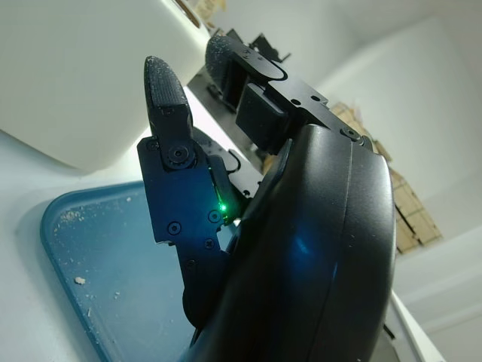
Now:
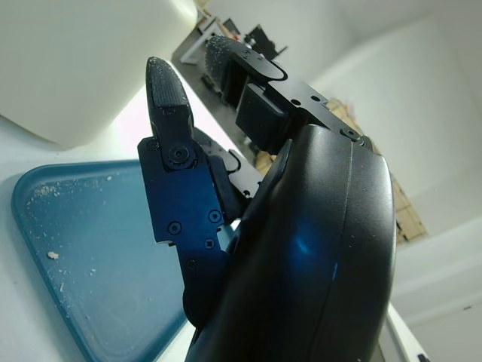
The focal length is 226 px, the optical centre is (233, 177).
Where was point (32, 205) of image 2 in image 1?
[59, 231]
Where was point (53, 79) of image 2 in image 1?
[76, 110]
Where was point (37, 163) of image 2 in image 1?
[62, 189]
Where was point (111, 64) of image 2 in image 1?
[132, 94]
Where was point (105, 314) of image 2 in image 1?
[131, 337]
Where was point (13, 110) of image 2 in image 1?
[39, 139]
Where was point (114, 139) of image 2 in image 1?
[131, 160]
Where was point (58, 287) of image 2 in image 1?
[86, 313]
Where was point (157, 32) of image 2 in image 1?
[176, 62]
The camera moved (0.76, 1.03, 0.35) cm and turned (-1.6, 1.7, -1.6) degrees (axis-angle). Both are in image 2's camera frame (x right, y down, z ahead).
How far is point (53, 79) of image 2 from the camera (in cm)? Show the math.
Match in image 1: (76, 110)
Lens distortion: small
With the camera's turn undone = (76, 110) rotated by (1.6, -1.7, 1.6) degrees = (66, 97)
Disparity in y = 97 − 79 = 18 px
Pixels from centre = 97 − 177 = -80 px
Depth = (focal length × move down − pixels from centre × move ahead) / disparity = (226 × 1.03 − (-80) × 0.35) / 18 = (232.78 − (-28)) / 18 = 260.78 / 18 = 14.5 cm
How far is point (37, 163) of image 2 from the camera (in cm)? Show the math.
Match in image 1: (62, 189)
Lens distortion: small
With the camera's turn undone = (62, 189) rotated by (1.6, -1.7, 1.6) degrees = (51, 178)
Disparity in y = 178 − 163 = 15 px
Pixels from centre = 178 − 177 = 1 px
Depth = (focal length × move down − pixels from centre × move ahead) / disparity = (226 × 1.03 − 1 × 0.35) / 15 = (232.78 − 0.35) / 15 = 232.43 / 15 = 15.5 cm
